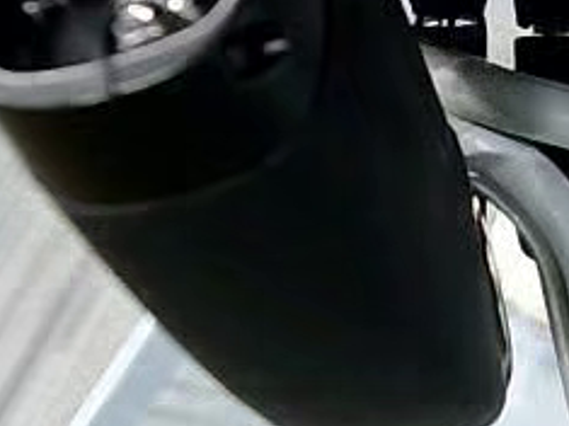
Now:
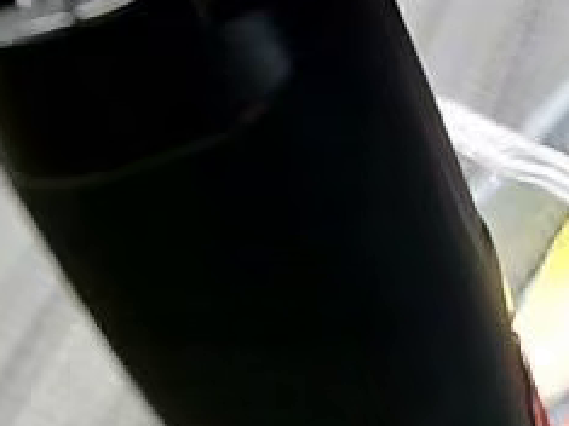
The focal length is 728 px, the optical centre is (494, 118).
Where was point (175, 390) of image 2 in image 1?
on the gripper
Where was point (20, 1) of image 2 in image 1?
on the gripper
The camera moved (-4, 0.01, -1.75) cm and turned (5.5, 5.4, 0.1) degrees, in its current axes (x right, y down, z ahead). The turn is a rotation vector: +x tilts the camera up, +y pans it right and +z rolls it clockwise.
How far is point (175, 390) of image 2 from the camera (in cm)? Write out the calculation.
In image 1: it moves with the camera, so can't triangulate
Depth by eye ≈ 6.3 cm
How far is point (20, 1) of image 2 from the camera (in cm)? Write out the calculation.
In image 1: it moves with the camera, so can't triangulate
Depth by eye ≈ 5.3 cm
